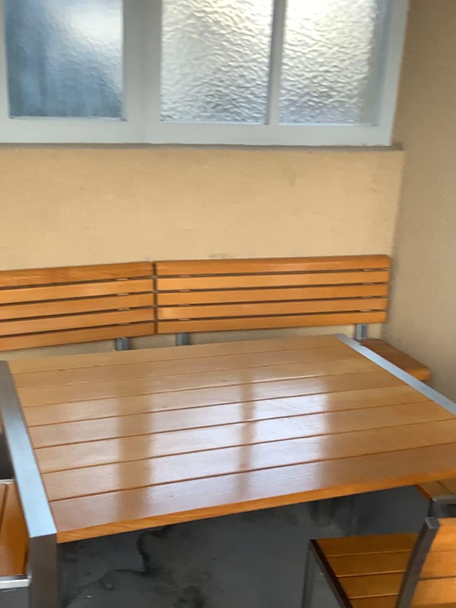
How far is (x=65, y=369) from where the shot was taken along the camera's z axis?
2107mm

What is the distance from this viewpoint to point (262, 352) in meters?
2.31

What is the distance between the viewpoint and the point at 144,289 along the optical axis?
9.88ft

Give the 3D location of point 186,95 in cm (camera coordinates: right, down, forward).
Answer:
(-18, -87, 309)

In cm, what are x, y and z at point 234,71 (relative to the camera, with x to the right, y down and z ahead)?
(3, -98, 314)

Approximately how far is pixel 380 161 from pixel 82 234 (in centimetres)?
134

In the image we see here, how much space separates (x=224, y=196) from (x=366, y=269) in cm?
74

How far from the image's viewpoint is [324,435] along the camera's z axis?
1808mm

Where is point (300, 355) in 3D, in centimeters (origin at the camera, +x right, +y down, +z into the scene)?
(23, 16, 230)

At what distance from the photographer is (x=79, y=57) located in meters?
2.89

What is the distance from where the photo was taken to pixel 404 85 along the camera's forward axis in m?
3.18

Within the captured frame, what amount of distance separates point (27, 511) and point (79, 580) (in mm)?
978

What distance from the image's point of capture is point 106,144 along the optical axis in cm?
285

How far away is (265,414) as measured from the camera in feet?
6.22

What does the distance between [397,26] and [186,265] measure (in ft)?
4.58

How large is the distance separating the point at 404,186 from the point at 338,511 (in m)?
1.44

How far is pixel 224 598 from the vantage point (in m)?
2.29

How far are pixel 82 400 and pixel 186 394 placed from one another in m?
0.28
